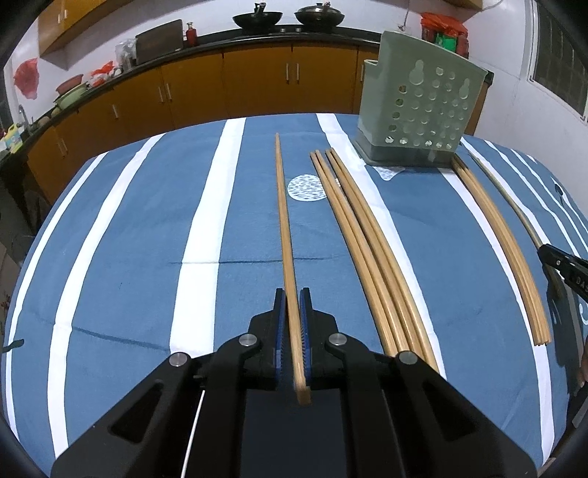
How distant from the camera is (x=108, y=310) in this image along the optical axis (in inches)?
4.67

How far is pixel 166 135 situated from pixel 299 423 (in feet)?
1.23

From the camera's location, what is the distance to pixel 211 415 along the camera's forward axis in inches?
1.64

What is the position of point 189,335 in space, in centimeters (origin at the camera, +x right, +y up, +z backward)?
(-6.1, -5.7, -11.5)

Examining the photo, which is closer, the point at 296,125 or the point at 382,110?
the point at 382,110

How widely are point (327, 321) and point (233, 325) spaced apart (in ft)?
0.19

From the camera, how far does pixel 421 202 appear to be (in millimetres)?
187

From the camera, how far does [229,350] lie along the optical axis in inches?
2.76

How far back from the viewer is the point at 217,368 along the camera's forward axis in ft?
0.20

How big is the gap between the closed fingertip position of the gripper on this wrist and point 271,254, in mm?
35

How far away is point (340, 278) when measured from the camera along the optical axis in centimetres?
14.0

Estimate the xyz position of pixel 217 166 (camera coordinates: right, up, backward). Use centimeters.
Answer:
(-8.0, 7.6, -22.0)

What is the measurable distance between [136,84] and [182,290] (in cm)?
149.9

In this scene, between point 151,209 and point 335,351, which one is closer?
point 335,351

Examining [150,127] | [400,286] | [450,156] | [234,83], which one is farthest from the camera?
[150,127]

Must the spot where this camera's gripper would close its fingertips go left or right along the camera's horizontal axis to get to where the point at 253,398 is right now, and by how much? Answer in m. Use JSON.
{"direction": "left", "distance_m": 0.020}

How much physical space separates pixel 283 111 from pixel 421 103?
1.26 m

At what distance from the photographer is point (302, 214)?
0.17m

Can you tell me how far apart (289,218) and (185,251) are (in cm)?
8.2

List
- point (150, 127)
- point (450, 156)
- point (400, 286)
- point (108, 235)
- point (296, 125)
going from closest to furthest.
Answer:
point (400, 286), point (108, 235), point (450, 156), point (296, 125), point (150, 127)

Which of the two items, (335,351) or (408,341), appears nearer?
(335,351)

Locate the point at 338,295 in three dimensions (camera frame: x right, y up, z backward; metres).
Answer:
(0.028, -0.034, -0.133)

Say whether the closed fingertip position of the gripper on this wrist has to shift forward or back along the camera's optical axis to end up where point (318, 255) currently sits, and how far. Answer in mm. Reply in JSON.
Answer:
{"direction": "forward", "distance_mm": 21}

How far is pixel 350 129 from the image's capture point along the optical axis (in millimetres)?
277

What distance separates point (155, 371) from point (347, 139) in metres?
0.28

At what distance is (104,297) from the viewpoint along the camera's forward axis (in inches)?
4.90

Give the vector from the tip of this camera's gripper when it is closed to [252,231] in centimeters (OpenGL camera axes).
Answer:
(-3.0, 4.0, -3.4)
